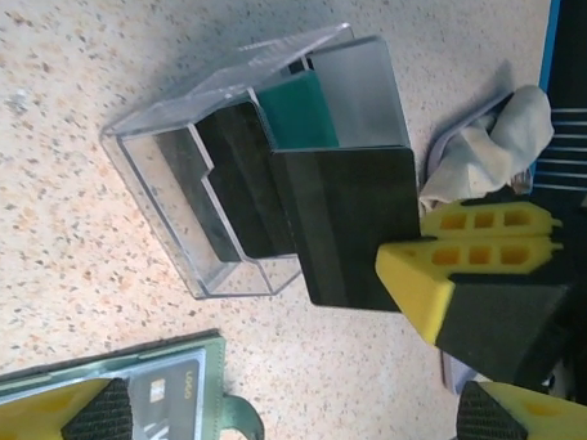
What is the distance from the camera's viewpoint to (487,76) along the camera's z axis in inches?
21.43

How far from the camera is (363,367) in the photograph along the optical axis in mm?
425

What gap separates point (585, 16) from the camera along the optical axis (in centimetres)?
71.6

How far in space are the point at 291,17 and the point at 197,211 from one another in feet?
0.453

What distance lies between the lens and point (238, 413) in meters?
0.301

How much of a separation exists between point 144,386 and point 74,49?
16.2 cm

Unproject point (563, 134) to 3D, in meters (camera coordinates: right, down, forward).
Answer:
(0.390, -0.124, 0.725)

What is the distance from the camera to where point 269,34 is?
0.296 m

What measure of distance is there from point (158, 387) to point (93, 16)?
0.591ft

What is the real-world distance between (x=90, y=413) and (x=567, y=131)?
2.585 ft

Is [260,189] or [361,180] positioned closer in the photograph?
[361,180]

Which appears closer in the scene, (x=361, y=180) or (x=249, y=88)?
(x=361, y=180)

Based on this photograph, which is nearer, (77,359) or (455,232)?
(455,232)

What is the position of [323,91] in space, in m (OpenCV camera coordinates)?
(0.016, -0.067, 0.262)

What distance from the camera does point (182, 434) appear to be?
0.891 feet

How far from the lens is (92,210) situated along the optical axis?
22.6 centimetres

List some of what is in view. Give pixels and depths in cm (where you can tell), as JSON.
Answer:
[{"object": "clear box", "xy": [165, 191]}, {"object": "dark card", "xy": [345, 223], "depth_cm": 20.2}]

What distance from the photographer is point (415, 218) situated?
0.190m
